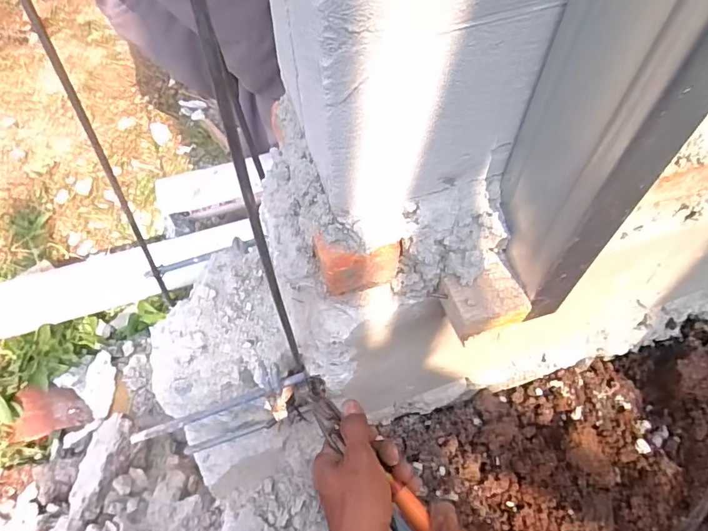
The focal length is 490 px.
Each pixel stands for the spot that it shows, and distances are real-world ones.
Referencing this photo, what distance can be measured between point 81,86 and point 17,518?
1.141 metres

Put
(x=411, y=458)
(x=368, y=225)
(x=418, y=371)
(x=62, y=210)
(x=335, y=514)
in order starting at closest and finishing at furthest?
(x=368, y=225) → (x=335, y=514) → (x=418, y=371) → (x=411, y=458) → (x=62, y=210)

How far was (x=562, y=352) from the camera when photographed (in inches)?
23.16

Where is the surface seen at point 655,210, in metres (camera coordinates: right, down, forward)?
(0.255, -0.046, 0.415)

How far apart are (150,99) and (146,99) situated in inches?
0.40

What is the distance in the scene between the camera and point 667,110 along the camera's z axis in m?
0.204

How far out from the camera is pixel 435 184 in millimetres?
326

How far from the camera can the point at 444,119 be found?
27.8 cm

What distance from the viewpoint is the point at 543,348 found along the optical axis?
1.889ft

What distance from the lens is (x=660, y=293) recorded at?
57.0cm

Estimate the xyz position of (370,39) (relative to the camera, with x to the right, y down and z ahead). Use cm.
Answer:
(0.7, -10.1, 22.1)

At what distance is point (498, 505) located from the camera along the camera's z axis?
0.556 meters

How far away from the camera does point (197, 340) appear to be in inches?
18.61

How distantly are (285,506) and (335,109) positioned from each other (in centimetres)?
51.5

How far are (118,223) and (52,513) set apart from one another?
63.0 cm

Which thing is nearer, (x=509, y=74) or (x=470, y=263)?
(x=509, y=74)

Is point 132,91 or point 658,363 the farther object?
point 132,91

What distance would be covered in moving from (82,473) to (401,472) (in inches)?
22.81

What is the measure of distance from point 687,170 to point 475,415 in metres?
0.361

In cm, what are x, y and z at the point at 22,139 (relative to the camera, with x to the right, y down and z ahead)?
(-89.0, -33.8, 131.8)

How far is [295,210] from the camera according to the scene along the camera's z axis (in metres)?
0.363

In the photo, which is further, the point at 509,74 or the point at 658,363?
the point at 658,363

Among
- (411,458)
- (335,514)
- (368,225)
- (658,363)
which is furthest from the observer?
(658,363)
